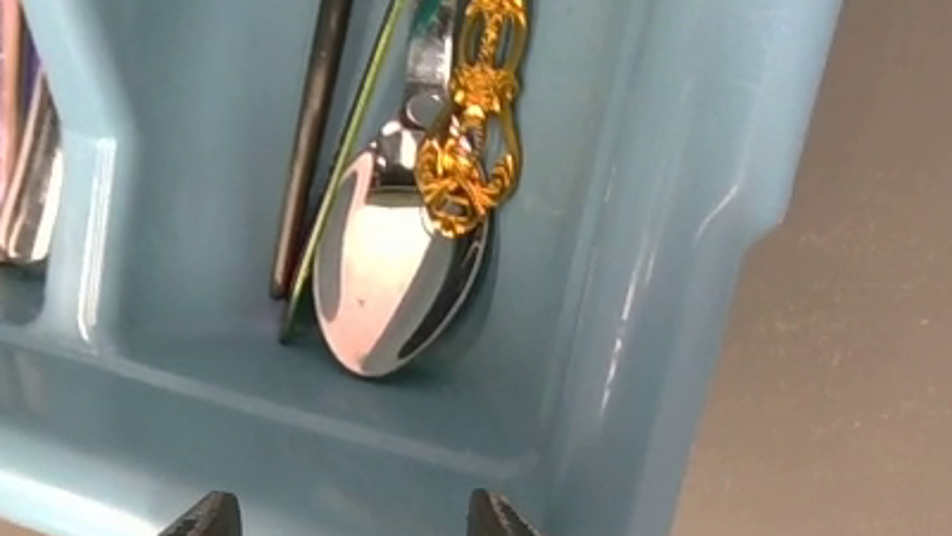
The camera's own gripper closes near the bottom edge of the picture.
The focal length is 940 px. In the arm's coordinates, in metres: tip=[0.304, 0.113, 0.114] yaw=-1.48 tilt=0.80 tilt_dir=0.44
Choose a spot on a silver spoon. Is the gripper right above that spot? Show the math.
Silver spoon: pixel (393, 282)
Spot straight below the gripper: (436, 449)
Offset right in the picture ~ -0.017 m
Offset up in the picture ~ 0.035 m
Picture right, in the arm's axes = (cos(yaw), sin(yaw)) = (cos(-1.48), sin(-1.48)) = (0.091, -0.996)
Picture up, in the arm's axes = (-sin(yaw), cos(yaw)) = (0.996, 0.091)
Move = offset right * picture right + offset up * picture up = -0.017 * (0.091, -0.996) + 0.035 * (0.996, 0.091) = (0.033, 0.020) m
Target = tip + move = (0.304, 0.113) + (0.033, 0.020) = (0.337, 0.133) m
Length of the move = sqrt(0.033**2 + 0.020**2) = 0.039 m
Lined up (within 0.02 m)? 0.039 >= 0.02, so no
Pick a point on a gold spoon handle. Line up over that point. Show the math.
Gold spoon handle: pixel (474, 132)
Spot straight below the gripper: (436, 449)
Offset right in the picture ~ -0.001 m
Offset up in the picture ~ 0.069 m
Picture right, in the arm's axes = (cos(yaw), sin(yaw)) = (cos(-1.48), sin(-1.48)) = (0.091, -0.996)
Picture up, in the arm's axes = (-sin(yaw), cos(yaw)) = (0.996, 0.091)
Move = offset right * picture right + offset up * picture up = -0.001 * (0.091, -0.996) + 0.069 * (0.996, 0.091) = (0.069, 0.007) m
Target = tip + move = (0.304, 0.113) + (0.069, 0.007) = (0.373, 0.120) m
Length of the move = sqrt(0.069**2 + 0.007**2) = 0.069 m
Already lined up (within 0.02 m)? 0.069 >= 0.02, so no
